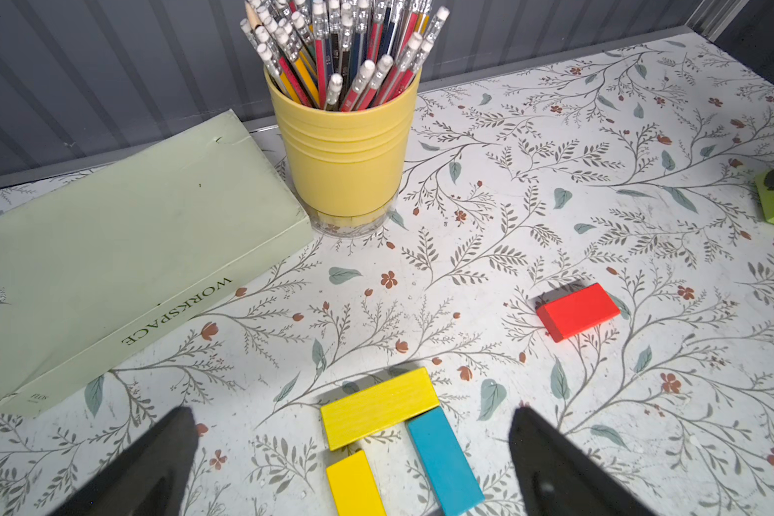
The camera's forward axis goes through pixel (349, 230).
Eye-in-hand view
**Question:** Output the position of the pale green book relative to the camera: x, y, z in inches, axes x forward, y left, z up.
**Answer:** (11.8, 7.9, -0.6)

